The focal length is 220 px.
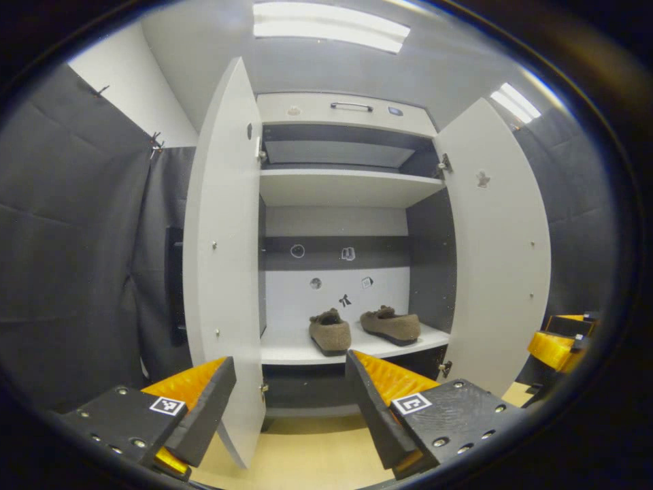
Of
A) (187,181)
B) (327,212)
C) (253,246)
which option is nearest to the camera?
(253,246)

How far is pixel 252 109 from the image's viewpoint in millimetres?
333

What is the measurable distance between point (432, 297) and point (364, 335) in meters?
0.24

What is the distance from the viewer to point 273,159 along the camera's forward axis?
2.199 ft

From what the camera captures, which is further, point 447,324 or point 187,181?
point 187,181

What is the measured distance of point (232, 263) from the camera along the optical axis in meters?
0.25

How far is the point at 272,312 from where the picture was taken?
657mm

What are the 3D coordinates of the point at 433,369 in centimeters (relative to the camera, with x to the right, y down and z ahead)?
(32.7, 38.8, 46.5)

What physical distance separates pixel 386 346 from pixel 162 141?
1.71 m

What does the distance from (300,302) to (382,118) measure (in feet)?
2.24

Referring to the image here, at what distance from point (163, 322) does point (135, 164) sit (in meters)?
0.96

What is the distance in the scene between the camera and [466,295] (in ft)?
1.39

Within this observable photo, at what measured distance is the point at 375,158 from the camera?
685mm

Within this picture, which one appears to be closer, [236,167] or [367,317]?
[236,167]

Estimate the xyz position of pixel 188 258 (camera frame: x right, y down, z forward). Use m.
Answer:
(-0.112, 0.013, 0.151)

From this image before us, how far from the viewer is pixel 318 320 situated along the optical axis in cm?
53.3

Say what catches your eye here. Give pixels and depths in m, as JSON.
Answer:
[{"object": "shoe cabinet", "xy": [344, 112], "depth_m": 0.484}]

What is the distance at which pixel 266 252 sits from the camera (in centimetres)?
67.7
